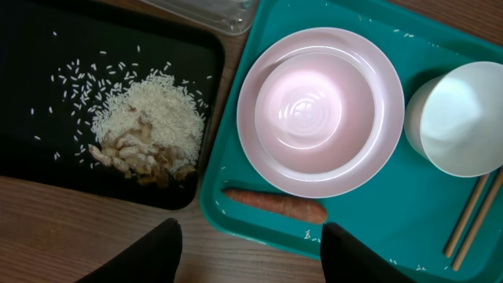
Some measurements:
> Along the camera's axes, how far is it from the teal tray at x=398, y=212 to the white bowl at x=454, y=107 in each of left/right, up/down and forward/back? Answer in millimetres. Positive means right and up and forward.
(54, 133, -23)
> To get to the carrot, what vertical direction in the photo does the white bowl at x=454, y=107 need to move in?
down
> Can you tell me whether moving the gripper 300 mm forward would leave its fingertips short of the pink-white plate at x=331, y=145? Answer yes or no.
no
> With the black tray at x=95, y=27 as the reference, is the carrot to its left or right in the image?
right
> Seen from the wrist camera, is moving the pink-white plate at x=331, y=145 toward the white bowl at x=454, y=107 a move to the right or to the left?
right
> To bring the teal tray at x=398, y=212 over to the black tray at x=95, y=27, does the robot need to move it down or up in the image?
up
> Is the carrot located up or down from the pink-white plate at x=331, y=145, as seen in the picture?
down
